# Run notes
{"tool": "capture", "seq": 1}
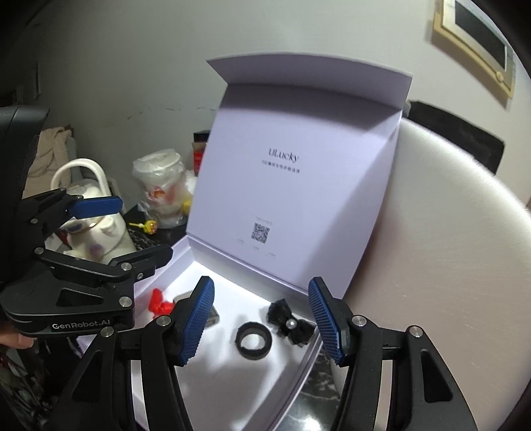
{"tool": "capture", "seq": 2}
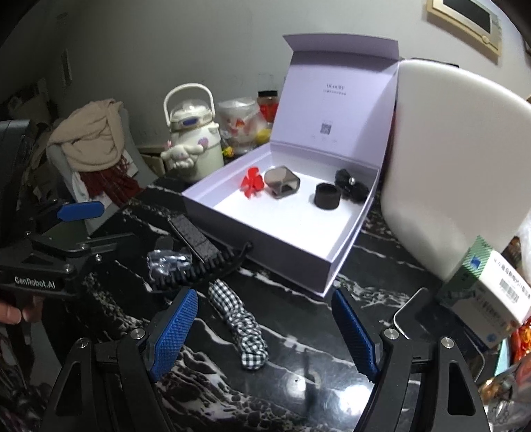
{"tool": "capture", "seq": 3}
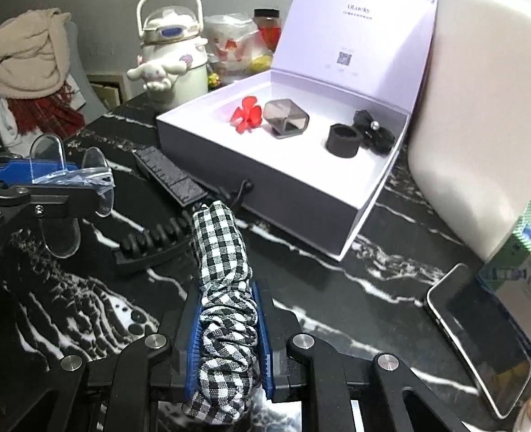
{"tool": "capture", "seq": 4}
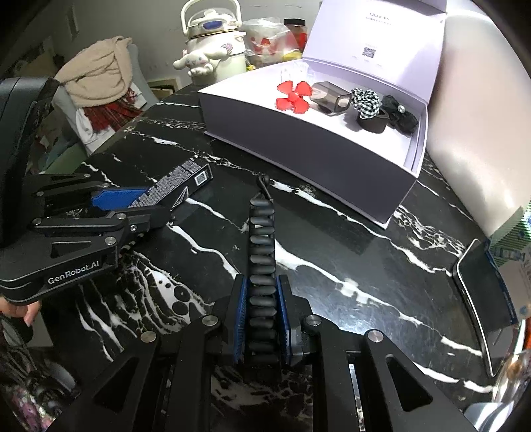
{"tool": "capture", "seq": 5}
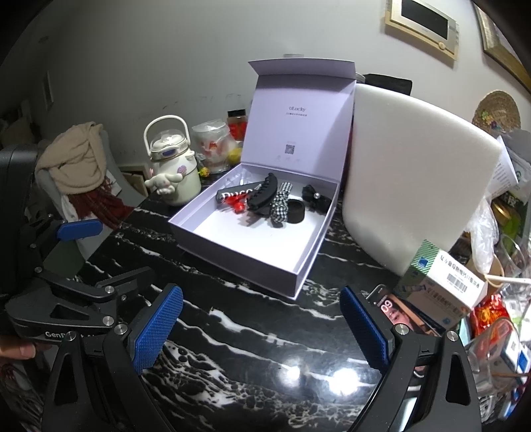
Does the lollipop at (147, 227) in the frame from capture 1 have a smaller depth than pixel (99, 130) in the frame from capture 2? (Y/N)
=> Y
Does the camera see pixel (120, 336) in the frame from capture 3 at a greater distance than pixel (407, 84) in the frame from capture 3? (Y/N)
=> N
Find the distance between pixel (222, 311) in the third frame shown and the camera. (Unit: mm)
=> 94
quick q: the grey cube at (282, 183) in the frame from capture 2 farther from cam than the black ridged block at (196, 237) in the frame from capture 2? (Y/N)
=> Y
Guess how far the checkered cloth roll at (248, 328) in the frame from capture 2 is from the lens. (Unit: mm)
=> 163
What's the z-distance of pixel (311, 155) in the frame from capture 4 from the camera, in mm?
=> 153
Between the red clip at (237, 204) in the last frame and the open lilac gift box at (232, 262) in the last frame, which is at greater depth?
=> red clip
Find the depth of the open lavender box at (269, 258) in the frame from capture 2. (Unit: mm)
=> 238
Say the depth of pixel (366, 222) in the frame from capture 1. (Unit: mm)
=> 181
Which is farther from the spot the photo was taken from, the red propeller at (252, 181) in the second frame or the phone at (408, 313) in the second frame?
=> red propeller
